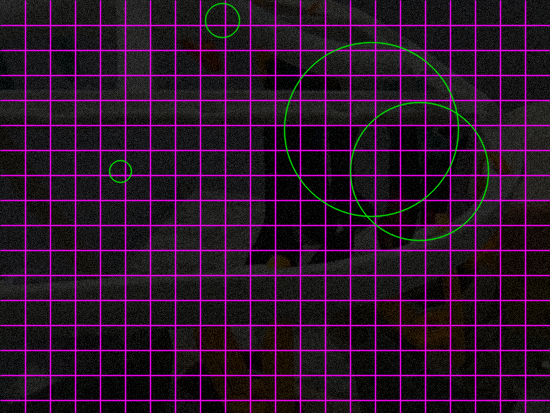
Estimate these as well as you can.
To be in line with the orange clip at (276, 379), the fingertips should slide 0.5 cm right.
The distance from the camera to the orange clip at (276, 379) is 16.0 cm.
